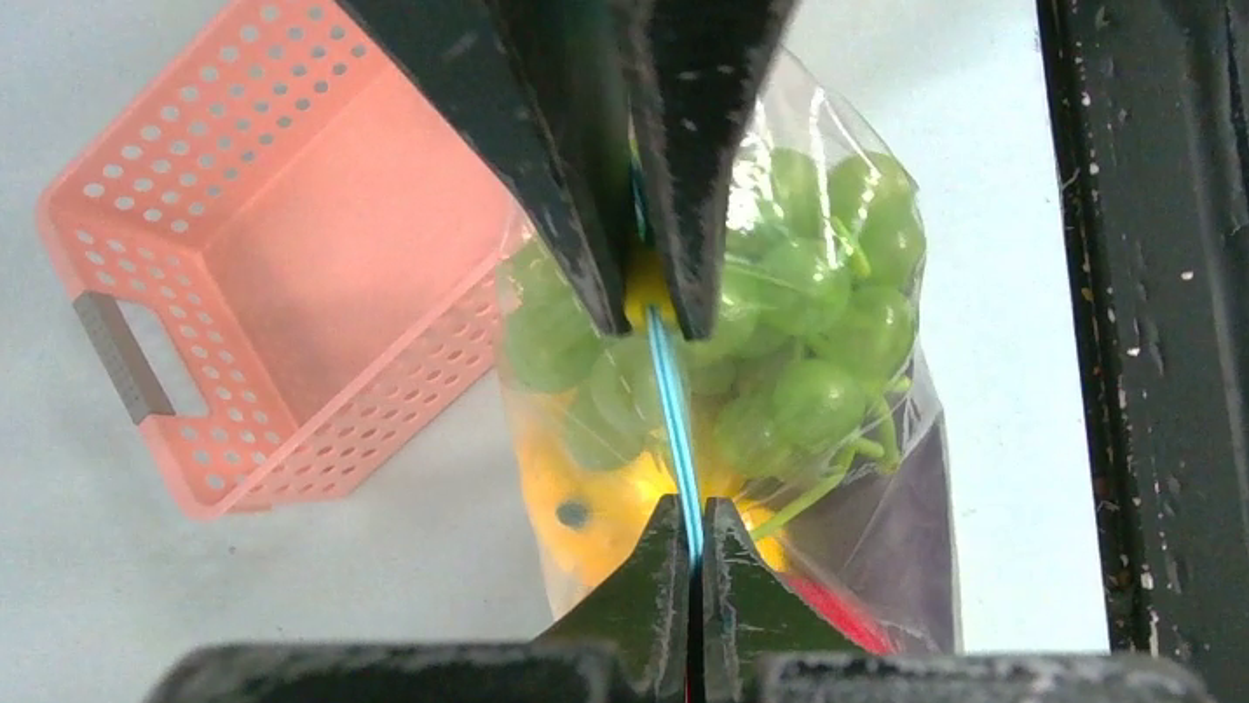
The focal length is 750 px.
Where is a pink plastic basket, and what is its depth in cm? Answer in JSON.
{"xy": [281, 208], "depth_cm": 44.6}
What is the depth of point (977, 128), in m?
0.350
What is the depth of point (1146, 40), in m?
0.331
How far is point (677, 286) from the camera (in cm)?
10.7
